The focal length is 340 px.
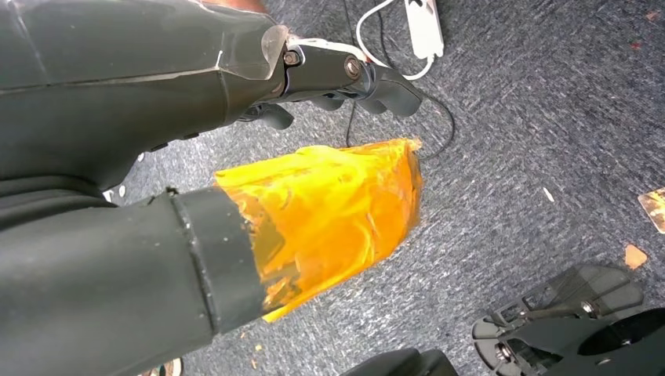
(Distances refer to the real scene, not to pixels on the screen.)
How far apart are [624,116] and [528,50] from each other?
6.40 inches

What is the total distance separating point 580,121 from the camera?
1.531ft

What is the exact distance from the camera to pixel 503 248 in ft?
1.68

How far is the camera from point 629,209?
42.7 centimetres

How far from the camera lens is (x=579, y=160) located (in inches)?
18.24

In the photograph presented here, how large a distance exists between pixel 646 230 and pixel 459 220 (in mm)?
228

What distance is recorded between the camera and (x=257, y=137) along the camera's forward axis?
87.1cm

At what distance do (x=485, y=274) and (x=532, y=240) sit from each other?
0.09 m

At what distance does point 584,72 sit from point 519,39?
0.354ft

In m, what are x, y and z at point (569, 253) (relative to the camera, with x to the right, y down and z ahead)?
(0.325, 0.086, 0.462)

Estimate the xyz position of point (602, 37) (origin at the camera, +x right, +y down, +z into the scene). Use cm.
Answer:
(37.1, -21.0, 46.2)

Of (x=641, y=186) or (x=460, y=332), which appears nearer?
(x=641, y=186)

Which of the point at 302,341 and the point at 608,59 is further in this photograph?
the point at 302,341

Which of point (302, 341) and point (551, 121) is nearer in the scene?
point (551, 121)

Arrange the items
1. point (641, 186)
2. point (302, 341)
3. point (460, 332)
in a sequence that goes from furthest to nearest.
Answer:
point (302, 341), point (460, 332), point (641, 186)

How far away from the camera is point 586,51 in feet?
1.54

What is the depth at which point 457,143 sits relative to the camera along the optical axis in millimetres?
568

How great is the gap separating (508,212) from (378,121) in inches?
11.29

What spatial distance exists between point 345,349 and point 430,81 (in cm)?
53.3

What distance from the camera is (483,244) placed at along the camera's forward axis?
53.0cm

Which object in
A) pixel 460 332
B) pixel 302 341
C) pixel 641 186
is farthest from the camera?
pixel 302 341

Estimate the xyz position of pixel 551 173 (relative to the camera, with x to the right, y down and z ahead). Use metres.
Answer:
(0.313, -0.024, 0.482)

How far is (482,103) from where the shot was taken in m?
0.55
